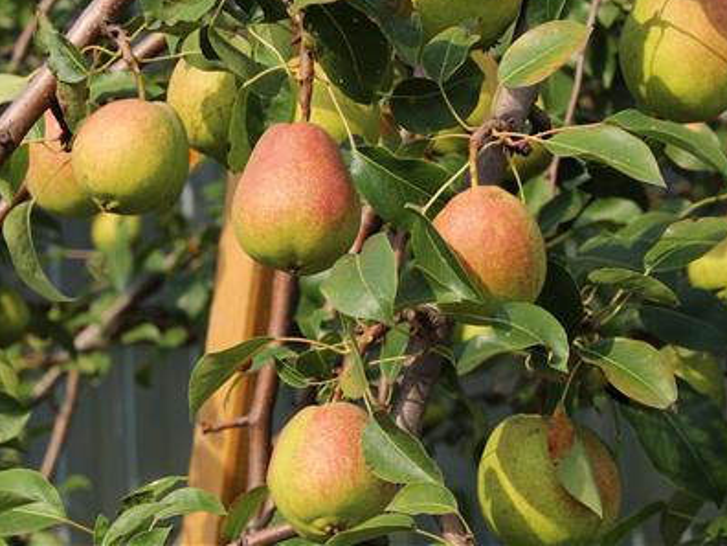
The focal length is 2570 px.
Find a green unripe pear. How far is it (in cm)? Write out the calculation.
Pixel: (296, 201)
Endpoints: (294, 125), (298, 273)
Span in the image = sqrt((298 - 294)^2 + (273 - 125)^2) = 148 px
Actual span: about 7.5 cm
Depth = focal length * actual span / span in the image = 2570 * 7.5 / 148 = 130.2 cm
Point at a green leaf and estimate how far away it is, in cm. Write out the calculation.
Pixel: (608, 149)
Endpoints: (551, 136), (659, 170)
Span in the image = sqrt((659 - 551)^2 + (170 - 136)^2) = 113 px
Actual span: about 6.1 cm
Depth = focal length * actual span / span in the image = 2570 * 6.1 / 113 = 138.7 cm
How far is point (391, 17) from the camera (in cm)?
138.8
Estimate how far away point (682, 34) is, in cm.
151.7
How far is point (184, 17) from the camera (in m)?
1.392
